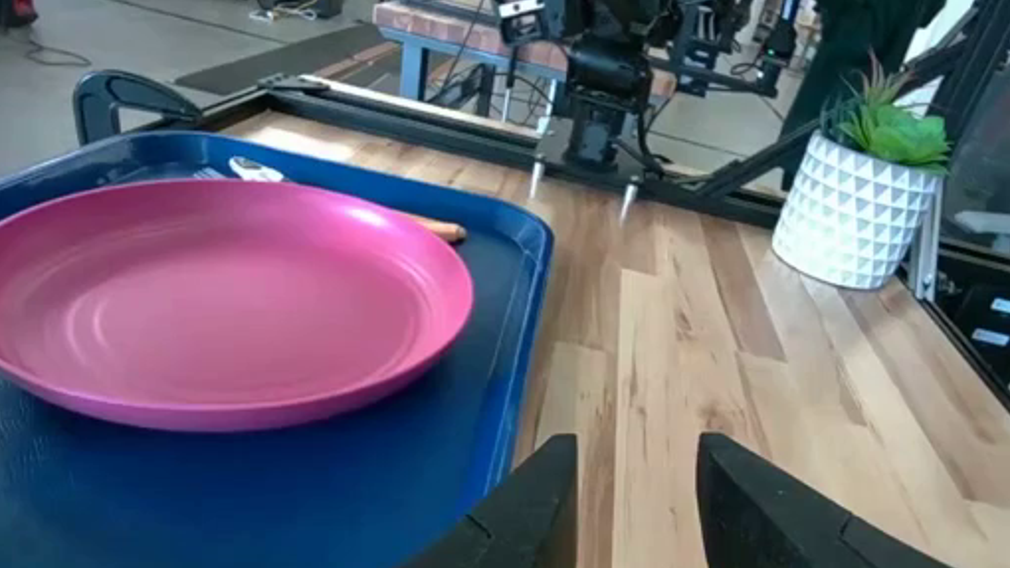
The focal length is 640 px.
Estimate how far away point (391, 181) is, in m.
0.559
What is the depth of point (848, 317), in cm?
59.3
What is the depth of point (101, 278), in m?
0.363
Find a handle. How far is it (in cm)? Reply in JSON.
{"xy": [109, 92], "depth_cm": 55.7}
